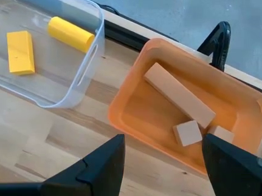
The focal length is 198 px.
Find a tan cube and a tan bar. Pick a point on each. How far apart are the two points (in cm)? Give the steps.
Tan cube: at (188, 133), depth ≈ 27.6 cm
Tan bar: at (178, 102), depth ≈ 29.8 cm
Difference in the image plane ≈ 4.4 cm
Depth difference = 29.8 - 27.6 = 2.2 cm
Distance = √(difference in the image plane² + depth difference²) = √(4.4² + 2.2²) = 4.9 cm
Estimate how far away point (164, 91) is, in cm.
29.8
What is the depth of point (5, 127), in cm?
28.8
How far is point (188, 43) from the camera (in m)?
1.261
